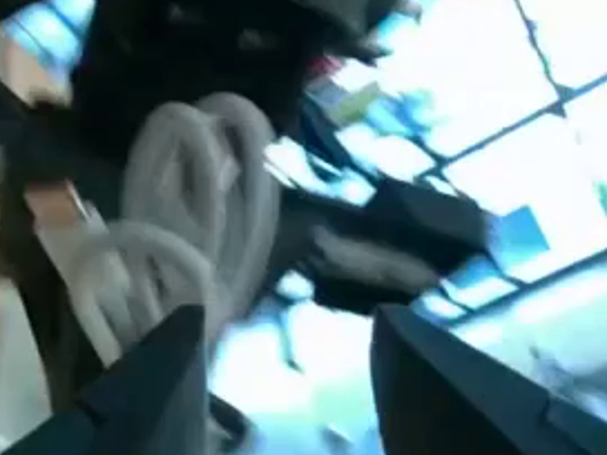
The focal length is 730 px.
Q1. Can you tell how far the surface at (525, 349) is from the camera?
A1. 4.23 m

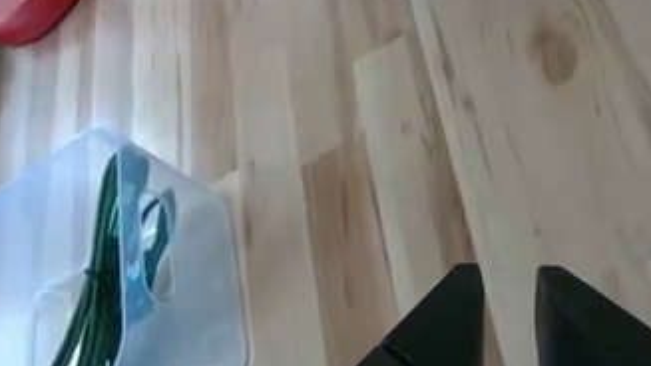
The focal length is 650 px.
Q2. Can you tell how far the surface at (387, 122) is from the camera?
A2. 0.35 m

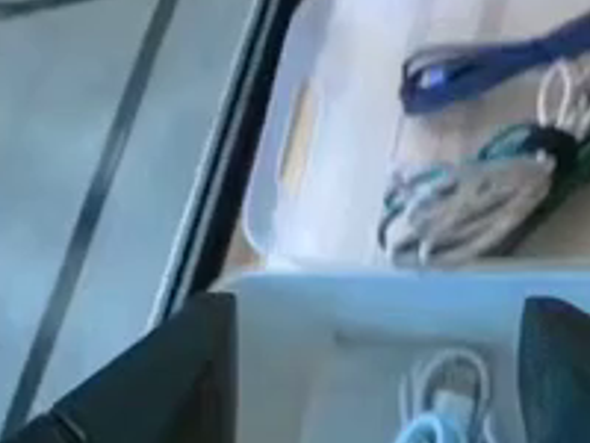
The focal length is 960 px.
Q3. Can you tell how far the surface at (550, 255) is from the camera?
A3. 0.41 m

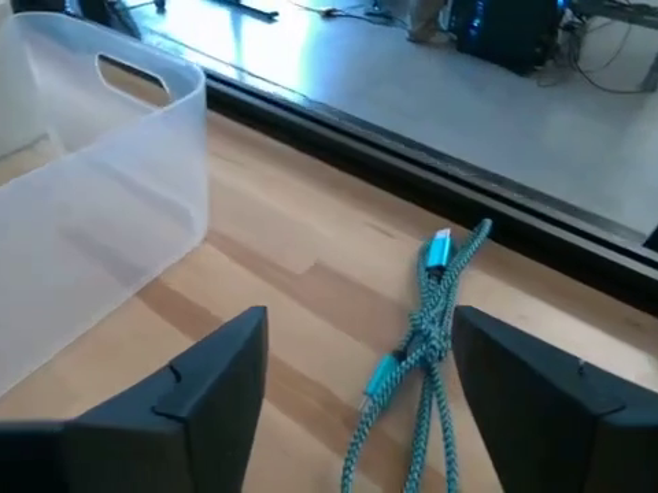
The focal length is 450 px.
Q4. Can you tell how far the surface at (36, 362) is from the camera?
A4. 0.18 m

